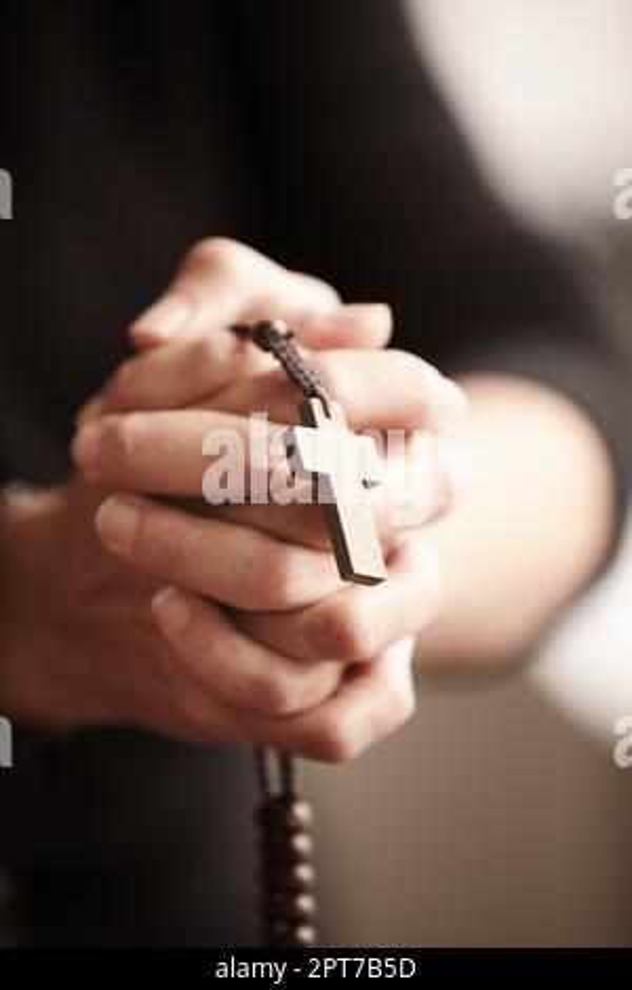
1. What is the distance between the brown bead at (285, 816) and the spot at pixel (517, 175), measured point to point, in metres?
0.219
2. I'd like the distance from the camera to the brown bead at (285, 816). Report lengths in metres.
0.413
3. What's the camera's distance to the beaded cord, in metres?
0.419
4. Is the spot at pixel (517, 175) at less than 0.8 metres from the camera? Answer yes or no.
Yes.
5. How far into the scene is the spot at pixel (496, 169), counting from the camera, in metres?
0.524
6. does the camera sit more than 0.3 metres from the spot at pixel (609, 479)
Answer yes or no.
Yes.
